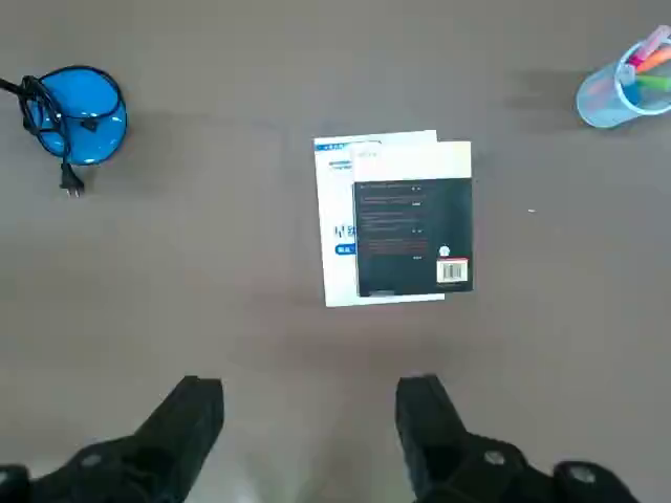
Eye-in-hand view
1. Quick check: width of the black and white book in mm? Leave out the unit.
161
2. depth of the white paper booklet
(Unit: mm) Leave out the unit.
563
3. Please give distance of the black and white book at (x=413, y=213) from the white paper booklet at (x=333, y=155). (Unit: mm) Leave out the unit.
136
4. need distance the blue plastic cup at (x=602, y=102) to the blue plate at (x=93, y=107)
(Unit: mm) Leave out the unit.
715
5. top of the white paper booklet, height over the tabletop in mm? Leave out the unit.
46
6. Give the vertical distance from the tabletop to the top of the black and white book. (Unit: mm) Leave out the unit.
55
